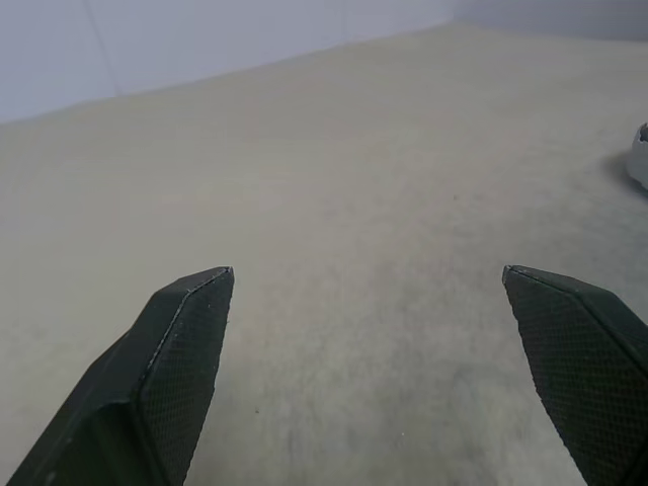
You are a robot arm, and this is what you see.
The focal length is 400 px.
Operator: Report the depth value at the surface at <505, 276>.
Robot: I'd estimate 10.3cm.
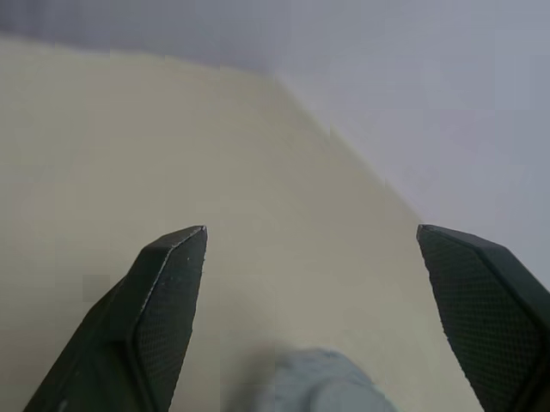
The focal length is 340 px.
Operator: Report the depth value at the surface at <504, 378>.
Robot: I'd estimate 6.6cm.
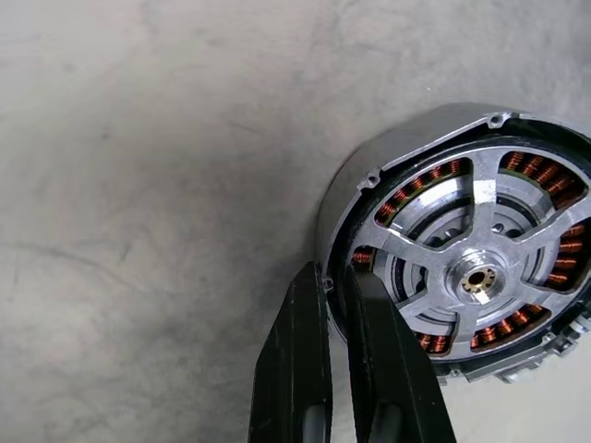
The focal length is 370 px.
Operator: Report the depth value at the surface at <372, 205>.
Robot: I'd estimate 10.3cm.
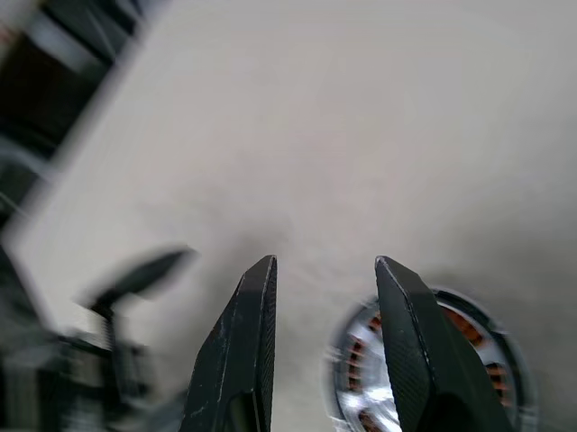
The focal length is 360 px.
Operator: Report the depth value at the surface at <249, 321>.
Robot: I'd estimate 7.1cm.
